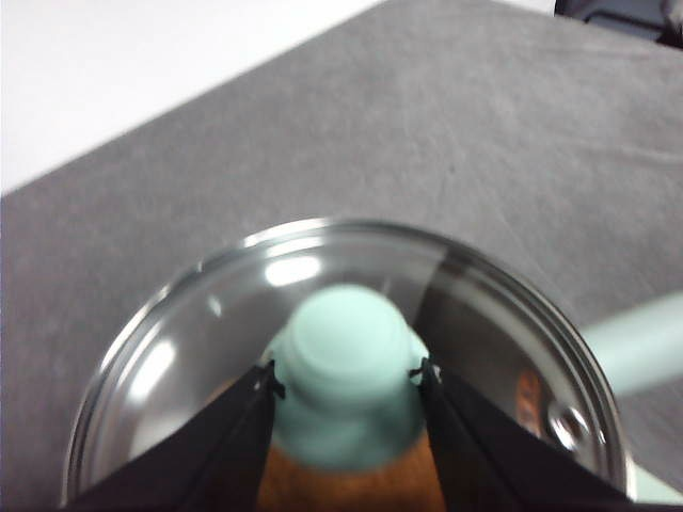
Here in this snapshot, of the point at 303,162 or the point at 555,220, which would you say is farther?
the point at 303,162

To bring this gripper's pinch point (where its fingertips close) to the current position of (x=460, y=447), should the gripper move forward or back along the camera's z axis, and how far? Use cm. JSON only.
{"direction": "back", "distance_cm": 3.3}

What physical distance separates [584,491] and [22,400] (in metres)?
0.34

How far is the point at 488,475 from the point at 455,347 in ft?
0.38

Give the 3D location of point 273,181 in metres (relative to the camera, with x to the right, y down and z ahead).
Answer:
(-0.068, -0.067, 0.436)

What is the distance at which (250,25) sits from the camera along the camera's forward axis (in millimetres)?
541

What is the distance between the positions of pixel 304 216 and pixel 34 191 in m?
0.24

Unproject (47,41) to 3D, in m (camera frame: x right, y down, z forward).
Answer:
(-0.247, -0.177, 0.397)

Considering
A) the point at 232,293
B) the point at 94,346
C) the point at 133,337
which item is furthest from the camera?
the point at 94,346

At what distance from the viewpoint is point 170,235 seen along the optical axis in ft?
1.29

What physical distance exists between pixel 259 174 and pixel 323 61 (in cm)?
21.5

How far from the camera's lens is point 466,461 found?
88mm

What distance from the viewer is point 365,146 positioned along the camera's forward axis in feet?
1.54

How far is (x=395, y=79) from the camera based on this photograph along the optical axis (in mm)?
550

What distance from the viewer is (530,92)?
52.8 cm

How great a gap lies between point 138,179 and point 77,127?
0.08 meters

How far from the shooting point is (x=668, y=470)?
0.27 m

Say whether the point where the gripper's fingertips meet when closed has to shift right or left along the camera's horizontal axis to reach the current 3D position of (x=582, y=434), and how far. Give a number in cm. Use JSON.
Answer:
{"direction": "right", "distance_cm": 6.9}

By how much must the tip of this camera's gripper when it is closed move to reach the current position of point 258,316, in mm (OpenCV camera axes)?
(-37, -6, 67)

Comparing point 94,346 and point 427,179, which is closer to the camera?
point 94,346

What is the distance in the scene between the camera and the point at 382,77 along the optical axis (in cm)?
55.4

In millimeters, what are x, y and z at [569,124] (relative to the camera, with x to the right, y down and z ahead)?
(220, -133, 489)

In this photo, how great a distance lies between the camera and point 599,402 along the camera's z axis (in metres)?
0.15

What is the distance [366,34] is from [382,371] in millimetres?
603

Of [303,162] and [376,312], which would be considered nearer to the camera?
[376,312]

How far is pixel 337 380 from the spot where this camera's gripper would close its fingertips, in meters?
0.02

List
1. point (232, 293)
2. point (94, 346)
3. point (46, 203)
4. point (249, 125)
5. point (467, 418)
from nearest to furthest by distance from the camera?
point (467, 418), point (232, 293), point (94, 346), point (46, 203), point (249, 125)
